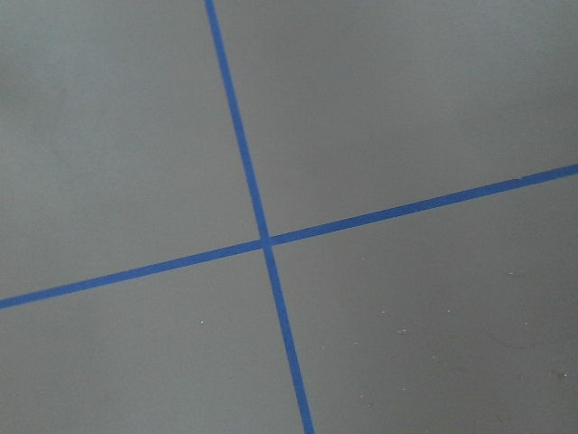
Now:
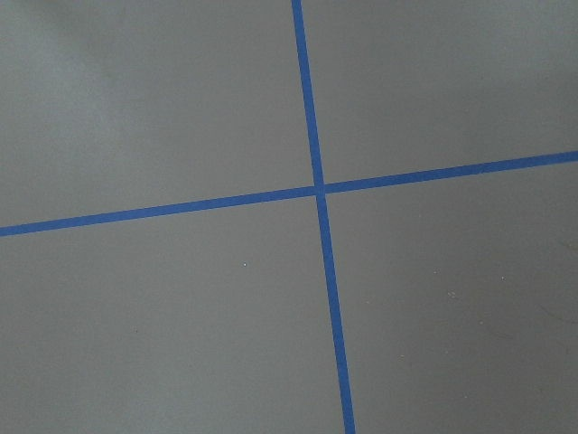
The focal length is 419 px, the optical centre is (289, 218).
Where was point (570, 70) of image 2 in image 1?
[488, 106]
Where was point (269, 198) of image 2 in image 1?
[219, 256]
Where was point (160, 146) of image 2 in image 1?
[110, 216]
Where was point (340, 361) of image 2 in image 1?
[302, 408]
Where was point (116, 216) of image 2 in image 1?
[75, 288]
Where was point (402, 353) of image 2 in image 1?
[360, 394]
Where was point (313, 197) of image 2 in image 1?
[261, 250]
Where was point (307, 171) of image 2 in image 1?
[252, 226]
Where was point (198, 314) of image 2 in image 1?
[161, 376]
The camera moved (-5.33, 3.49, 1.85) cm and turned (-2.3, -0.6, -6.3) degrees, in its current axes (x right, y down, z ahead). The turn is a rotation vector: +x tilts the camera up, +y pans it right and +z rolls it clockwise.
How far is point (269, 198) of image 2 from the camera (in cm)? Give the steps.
In image 1: (219, 256)
Lens distortion: small
Without the rotation = (219, 256) rotated by (2.3, 0.6, 6.3) degrees = (221, 231)
Shift in x = 221 - 269 = -48 px
Pixels from centre = 221 - 289 = -68 px
Depth = (focal length · move right - pixels from centre · move ahead) / shift = (419 · (-5.33) - (-68) · 1.85) / (-48) = (-2233.27 - (-125.8)) / (-48) = -2107.47 / (-48) = 43.9 cm
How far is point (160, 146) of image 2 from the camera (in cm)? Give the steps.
In image 1: (110, 216)
Lens distortion: small
Without the rotation = (110, 216) rotated by (2.3, 0.6, 6.3) degrees = (117, 180)
Shift in x = 117 - 160 = -43 px
Pixels from centre = 117 - 289 = -172 px
Depth = (focal length · move right - pixels from centre · move ahead) / shift = (419 · (-5.33) - (-172) · 1.85) / (-43) = (-2233.27 - (-318.2)) / (-43) = -1915.07 / (-43) = 44.5 cm
